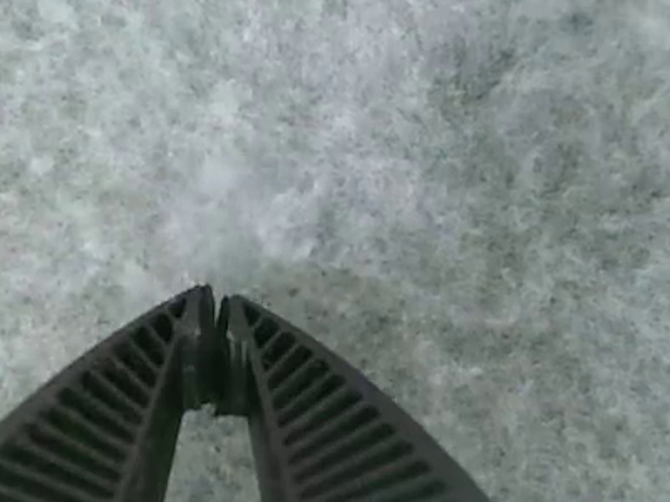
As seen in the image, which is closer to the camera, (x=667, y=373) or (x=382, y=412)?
(x=382, y=412)

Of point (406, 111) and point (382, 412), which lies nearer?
point (382, 412)

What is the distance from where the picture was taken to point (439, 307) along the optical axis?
0.457 ft

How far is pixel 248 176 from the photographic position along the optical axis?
0.13 metres

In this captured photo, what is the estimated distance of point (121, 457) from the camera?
0.294 ft

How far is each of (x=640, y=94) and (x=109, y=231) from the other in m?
0.10

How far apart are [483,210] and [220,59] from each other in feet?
0.18

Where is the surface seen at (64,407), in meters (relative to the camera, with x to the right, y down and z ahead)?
(-0.033, 0.019, 0.093)

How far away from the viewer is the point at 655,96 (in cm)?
14.9

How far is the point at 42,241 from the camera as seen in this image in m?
0.12

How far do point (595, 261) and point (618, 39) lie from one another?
43 millimetres

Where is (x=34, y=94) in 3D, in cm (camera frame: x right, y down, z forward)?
(-5.1, -2.6, 12.4)

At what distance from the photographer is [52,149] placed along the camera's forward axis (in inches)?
4.90

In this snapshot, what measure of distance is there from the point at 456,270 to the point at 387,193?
0.02 metres

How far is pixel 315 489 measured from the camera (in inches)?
3.39

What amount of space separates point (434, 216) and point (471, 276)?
1.3 cm

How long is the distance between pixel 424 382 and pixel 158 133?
0.07m

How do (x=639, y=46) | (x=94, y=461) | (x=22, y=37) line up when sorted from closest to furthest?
(x=94, y=461)
(x=22, y=37)
(x=639, y=46)

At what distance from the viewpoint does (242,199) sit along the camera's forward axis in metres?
0.13

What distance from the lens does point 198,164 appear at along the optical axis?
13.0 centimetres

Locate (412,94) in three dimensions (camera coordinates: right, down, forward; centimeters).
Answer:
(1.4, -2.9, 13.9)

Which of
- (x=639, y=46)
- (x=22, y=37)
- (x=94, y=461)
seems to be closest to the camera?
(x=94, y=461)

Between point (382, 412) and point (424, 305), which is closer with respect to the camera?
point (382, 412)
